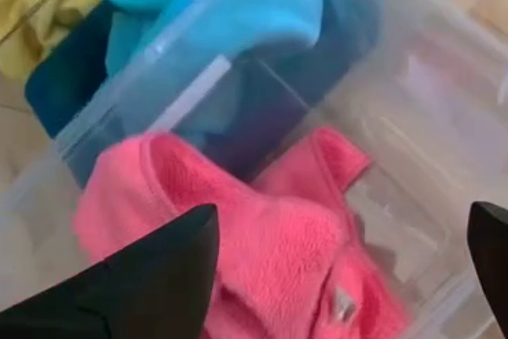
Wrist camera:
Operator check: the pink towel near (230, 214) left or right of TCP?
To grasp the pink towel near (230, 214), the jaws have to slide left.
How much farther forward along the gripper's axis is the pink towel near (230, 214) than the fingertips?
The axial distance from the jaws to the pink towel near (230, 214) is 0.109 meters.
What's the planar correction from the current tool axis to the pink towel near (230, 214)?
The alignment correction needed for the pink towel near (230, 214) in the gripper's own frame is 0.050 meters to the left and 0.059 meters down.
